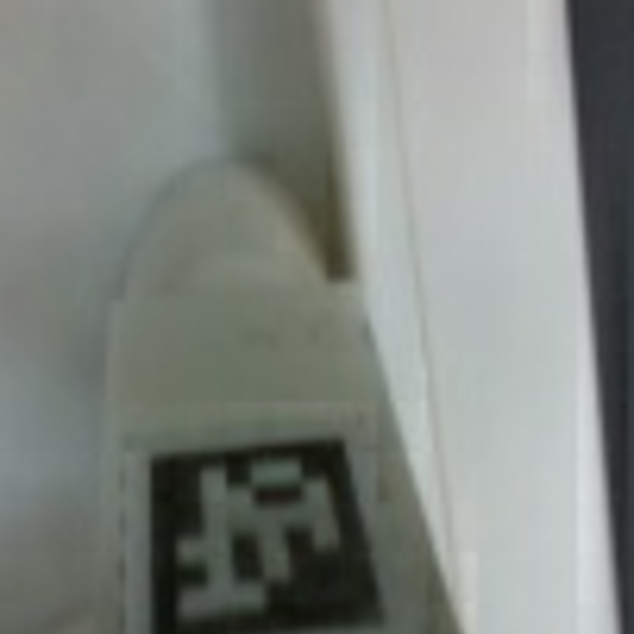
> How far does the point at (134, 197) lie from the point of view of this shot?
150 mm
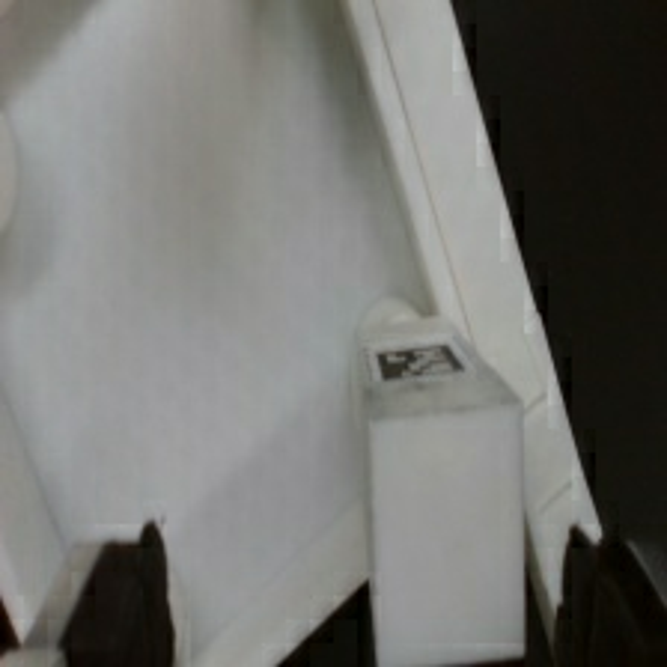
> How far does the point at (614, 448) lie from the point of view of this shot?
186 mm
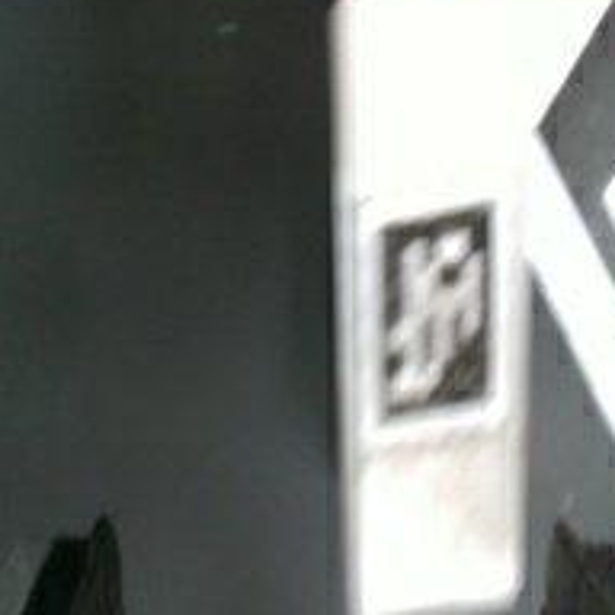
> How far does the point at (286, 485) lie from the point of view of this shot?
127 mm
